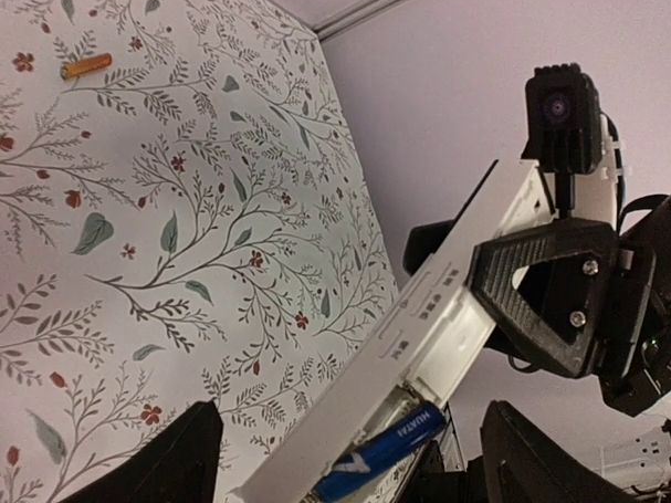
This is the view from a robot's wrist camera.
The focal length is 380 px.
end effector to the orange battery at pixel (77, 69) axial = 16 centimetres
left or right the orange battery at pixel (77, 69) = left
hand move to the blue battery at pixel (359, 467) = 0 centimetres right; 1 centimetre down; 1 centimetre back
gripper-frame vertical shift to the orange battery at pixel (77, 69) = 11 centimetres up
